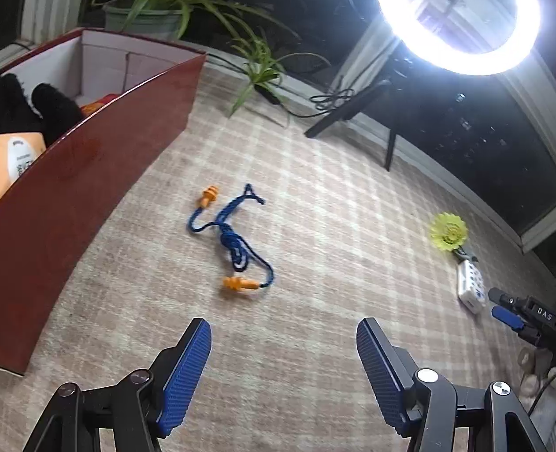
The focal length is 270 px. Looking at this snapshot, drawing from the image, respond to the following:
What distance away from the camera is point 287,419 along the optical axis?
0.507 feet

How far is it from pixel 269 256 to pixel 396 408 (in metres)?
0.185

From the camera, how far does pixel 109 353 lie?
13.6 cm

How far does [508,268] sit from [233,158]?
74.0 centimetres

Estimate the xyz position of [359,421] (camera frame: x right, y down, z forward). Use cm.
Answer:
(6.7, 15.9, 17.0)

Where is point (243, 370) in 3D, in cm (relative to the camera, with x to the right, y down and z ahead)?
(-2.5, 10.0, 16.8)

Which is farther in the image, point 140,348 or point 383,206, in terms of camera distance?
point 383,206

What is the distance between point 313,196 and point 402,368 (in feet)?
0.853

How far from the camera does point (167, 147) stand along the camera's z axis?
0.271 meters

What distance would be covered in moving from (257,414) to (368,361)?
0.109 m

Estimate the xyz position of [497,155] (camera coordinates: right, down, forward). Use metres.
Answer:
(0.584, -0.209, 0.528)

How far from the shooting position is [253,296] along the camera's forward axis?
8.19 inches

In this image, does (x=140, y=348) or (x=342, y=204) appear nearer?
(x=140, y=348)

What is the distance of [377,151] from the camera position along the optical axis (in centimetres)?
49.8

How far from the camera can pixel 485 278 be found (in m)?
0.415

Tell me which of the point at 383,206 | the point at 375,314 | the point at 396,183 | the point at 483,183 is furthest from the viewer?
the point at 483,183

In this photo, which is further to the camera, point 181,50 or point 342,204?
point 342,204

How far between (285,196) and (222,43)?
15.46 inches

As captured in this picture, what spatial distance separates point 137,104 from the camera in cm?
16.1

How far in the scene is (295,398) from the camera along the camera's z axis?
0.167m

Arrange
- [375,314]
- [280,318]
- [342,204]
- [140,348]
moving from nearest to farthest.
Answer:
[140,348], [280,318], [375,314], [342,204]

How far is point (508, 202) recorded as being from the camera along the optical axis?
0.630m

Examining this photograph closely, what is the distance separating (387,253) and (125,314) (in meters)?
0.287
